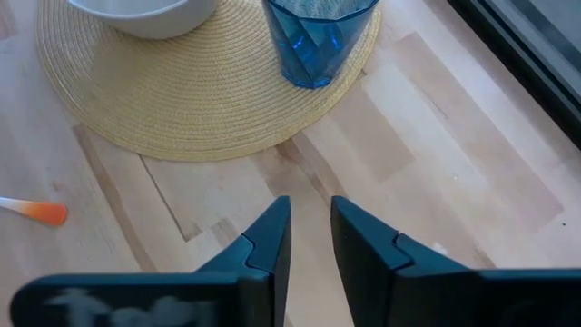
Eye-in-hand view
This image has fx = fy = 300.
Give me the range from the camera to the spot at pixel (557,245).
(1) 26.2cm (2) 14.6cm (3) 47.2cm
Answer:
(1) 26.2cm
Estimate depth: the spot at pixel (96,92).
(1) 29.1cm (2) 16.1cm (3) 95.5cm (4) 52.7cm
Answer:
(1) 29.1cm
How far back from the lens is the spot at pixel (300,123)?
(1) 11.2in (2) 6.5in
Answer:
(1) 11.2in
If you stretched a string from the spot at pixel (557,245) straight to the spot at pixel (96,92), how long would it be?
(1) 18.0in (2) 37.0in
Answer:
(1) 18.0in
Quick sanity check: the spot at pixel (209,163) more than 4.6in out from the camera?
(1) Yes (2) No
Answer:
(1) Yes
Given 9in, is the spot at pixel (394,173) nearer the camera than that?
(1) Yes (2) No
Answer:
(2) No
